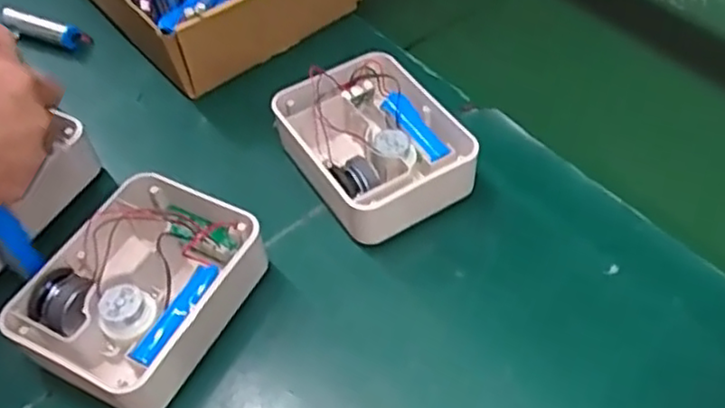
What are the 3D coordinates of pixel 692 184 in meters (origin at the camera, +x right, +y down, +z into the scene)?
(0.274, -0.016, 0.551)

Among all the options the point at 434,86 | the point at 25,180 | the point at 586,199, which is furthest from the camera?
the point at 434,86

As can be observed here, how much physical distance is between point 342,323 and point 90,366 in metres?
0.145

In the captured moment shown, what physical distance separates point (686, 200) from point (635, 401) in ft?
0.741

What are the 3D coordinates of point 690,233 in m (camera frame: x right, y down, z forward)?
(0.271, 0.024, 0.550)

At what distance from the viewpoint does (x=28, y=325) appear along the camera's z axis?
0.396 m

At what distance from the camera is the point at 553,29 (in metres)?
0.619

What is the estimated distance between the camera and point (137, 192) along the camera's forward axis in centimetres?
44.3

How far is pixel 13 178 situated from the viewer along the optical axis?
0.390 metres

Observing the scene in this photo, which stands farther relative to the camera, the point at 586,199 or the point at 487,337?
the point at 586,199

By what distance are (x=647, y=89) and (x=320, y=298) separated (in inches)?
13.45

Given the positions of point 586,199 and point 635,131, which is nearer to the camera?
point 586,199

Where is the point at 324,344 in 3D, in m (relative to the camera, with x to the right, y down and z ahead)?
(-0.023, 0.084, 0.410)

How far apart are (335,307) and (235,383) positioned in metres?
0.074

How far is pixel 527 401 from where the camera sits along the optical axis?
395 mm

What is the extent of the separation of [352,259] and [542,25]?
12.54 inches

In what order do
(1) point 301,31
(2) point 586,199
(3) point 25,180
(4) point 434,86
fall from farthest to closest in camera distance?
(1) point 301,31 > (4) point 434,86 > (2) point 586,199 > (3) point 25,180

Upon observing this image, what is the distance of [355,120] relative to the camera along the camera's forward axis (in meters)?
0.493

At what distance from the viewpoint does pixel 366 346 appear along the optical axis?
41.0 cm

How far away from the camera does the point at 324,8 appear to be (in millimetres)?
583

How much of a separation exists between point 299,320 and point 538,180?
0.630 feet

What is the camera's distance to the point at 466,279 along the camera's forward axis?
433 millimetres

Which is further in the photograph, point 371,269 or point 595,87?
point 595,87
